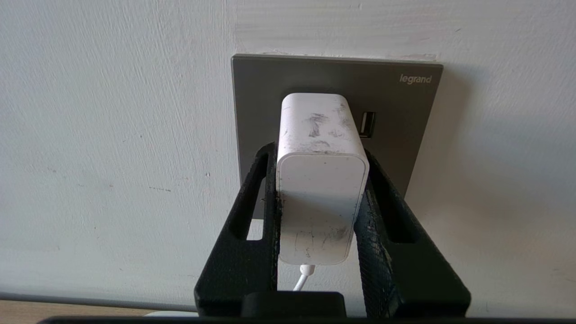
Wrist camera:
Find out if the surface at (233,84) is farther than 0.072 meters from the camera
Yes.
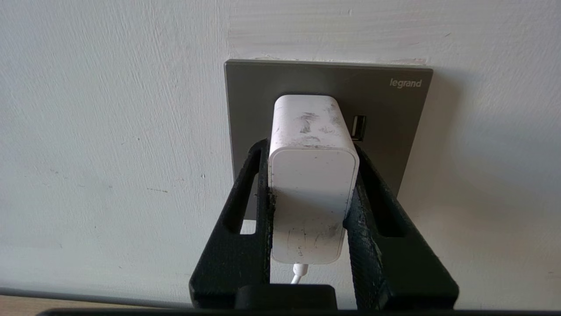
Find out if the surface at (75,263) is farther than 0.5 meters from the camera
No.
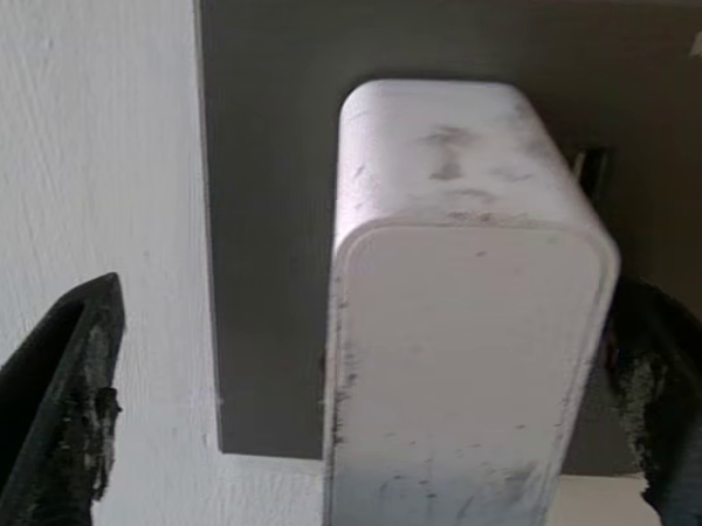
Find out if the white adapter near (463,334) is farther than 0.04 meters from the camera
Yes.
